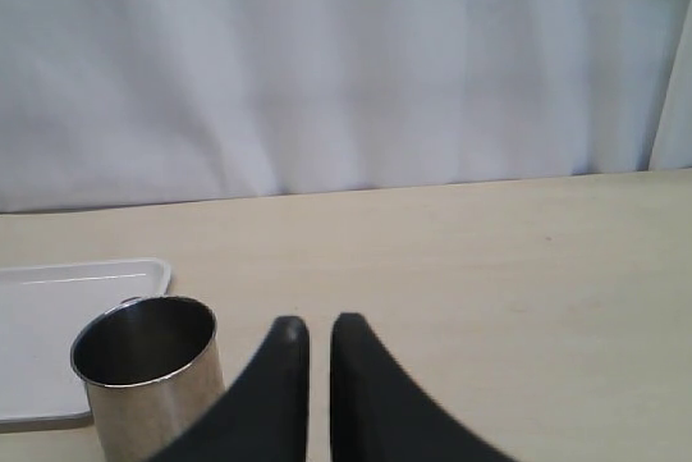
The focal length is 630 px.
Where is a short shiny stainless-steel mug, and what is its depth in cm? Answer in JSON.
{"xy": [147, 360], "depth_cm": 40.9}
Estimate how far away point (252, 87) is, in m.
0.67
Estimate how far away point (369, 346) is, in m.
0.10
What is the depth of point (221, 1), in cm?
62.8
